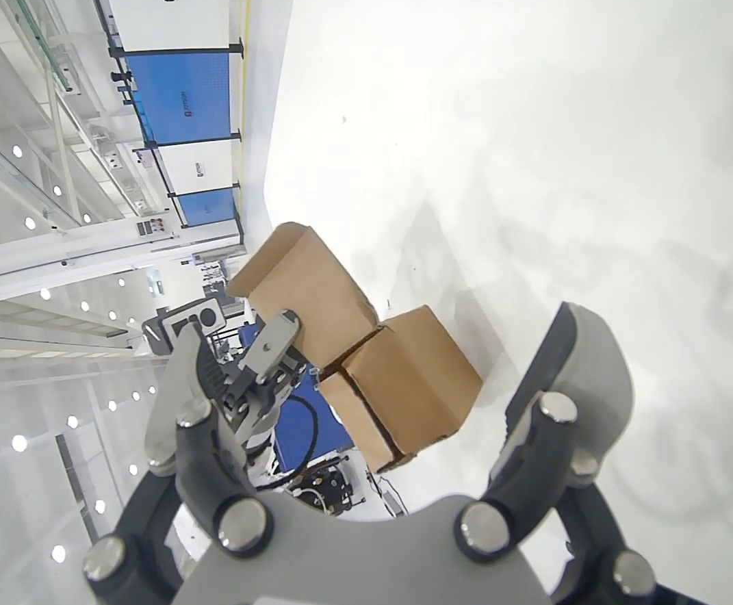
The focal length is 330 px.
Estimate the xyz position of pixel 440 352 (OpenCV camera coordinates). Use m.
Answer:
(0.059, 0.038, 0.254)

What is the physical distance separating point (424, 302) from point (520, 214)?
0.427 ft

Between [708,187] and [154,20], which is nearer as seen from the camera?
[708,187]

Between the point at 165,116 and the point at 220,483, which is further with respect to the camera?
the point at 165,116

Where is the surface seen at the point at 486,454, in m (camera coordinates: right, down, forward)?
(0.106, 0.131, 0.284)

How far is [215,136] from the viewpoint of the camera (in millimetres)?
4177

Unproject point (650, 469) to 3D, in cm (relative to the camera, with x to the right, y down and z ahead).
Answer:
(14.7, 8.6, 16.4)

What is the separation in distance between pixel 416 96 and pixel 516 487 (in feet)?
0.881

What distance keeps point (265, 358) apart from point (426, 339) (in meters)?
0.124

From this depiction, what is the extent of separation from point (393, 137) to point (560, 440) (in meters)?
0.280

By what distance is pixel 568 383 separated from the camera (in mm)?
78

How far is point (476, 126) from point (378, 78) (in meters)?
0.128

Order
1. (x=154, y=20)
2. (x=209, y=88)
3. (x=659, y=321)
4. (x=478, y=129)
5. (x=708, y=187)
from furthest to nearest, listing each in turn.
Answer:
(x=209, y=88)
(x=154, y=20)
(x=478, y=129)
(x=659, y=321)
(x=708, y=187)

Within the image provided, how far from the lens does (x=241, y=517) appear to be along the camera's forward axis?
0.056 meters

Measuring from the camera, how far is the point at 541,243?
0.622 ft

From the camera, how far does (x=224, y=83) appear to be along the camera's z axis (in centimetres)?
360.4

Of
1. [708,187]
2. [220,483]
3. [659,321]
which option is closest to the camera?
[220,483]

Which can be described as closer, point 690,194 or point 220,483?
point 220,483

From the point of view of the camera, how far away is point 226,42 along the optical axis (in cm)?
318.0

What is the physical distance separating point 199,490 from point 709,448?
0.660ft

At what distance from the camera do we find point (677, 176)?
0.417 ft

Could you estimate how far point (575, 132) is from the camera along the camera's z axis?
0.517 ft

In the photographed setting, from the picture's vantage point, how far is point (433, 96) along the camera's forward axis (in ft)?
0.766
